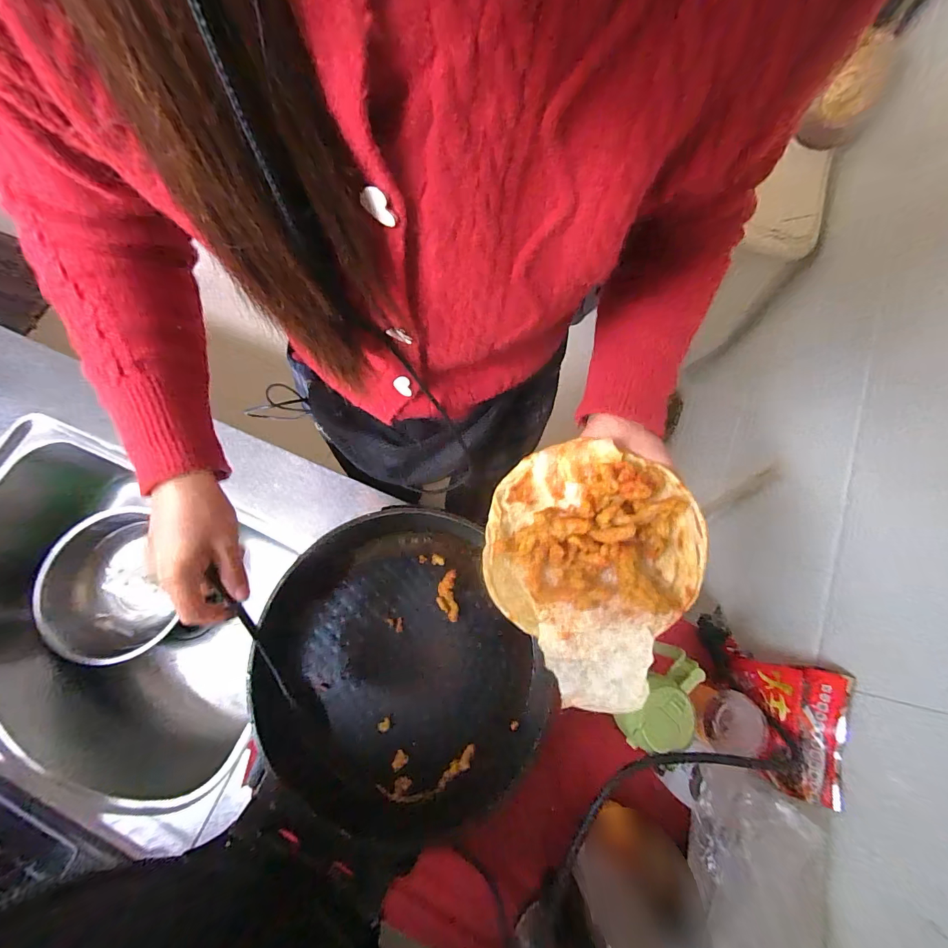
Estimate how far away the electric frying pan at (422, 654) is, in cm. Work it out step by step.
Edges: (403, 506), (403, 845)
Real span ≈ 37.7 cm
Span in the image = 845 - 506 = 339 px
Focal length ≈ 410 px
Depth = focal length · real span / span in the image = 410 · 37.7 / 339 = 45.6 cm
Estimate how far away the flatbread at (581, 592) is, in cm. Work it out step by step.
Edges: (600, 438), (600, 713)
Real span ≈ 21.4 cm
Span in the image = 713 - 438 = 275 px
Depth = focal length · real span / span in the image = 410 · 21.4 / 275 = 31.9 cm
